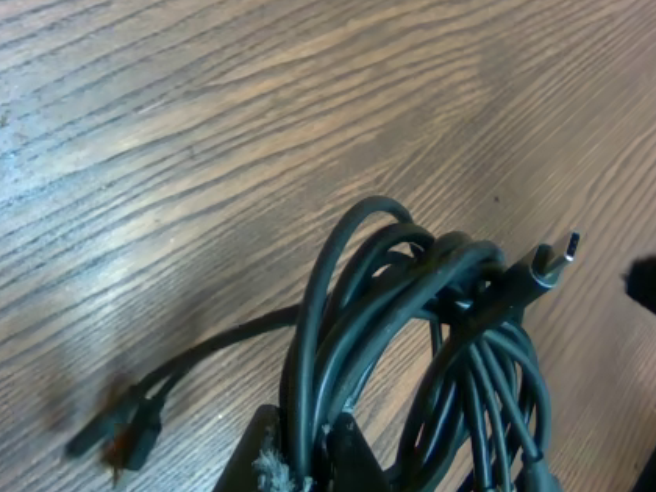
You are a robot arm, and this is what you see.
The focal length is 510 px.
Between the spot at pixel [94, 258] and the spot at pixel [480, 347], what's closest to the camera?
The spot at pixel [480, 347].
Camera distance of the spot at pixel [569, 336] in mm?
~337 mm.
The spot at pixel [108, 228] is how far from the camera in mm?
~183 mm.
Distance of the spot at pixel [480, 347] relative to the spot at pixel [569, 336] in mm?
~247 mm.
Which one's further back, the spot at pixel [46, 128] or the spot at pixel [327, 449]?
The spot at pixel [46, 128].
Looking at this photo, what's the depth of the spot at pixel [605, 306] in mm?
~365 mm.
